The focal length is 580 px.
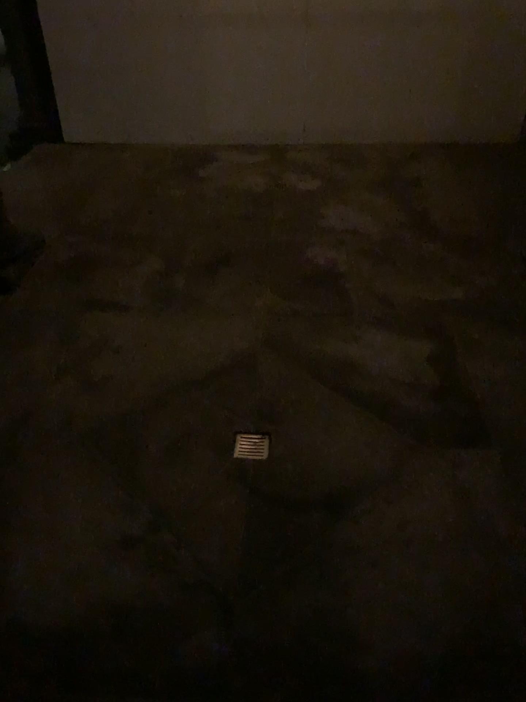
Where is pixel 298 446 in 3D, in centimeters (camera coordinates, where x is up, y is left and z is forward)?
(-42, -15, 236)

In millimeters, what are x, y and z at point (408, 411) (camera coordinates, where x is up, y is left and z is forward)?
(-295, -637, 2521)

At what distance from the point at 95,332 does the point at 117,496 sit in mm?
1161

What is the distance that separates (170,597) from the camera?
1821mm

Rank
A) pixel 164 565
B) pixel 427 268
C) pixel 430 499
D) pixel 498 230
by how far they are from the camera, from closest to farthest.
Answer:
pixel 164 565
pixel 430 499
pixel 427 268
pixel 498 230

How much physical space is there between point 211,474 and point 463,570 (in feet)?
3.12

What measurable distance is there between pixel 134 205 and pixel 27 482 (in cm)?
280

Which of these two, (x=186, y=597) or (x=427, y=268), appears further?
(x=427, y=268)

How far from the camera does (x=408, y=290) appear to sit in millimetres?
3385

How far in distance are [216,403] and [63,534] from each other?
85cm

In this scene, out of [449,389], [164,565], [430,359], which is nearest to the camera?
[164,565]

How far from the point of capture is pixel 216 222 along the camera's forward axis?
4.23m

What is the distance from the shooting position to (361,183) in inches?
191

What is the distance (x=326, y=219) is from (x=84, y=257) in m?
1.72

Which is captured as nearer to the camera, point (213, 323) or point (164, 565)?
point (164, 565)

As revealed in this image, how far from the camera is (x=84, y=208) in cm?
448

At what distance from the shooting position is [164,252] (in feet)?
12.6

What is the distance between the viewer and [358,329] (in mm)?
3064

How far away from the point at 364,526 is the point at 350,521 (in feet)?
0.17

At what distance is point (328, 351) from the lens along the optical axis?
9.54ft

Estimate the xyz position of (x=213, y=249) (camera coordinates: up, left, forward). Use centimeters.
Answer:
(63, 32, 387)

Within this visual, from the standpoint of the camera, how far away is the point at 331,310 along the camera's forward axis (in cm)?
323

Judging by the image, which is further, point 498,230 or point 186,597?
point 498,230
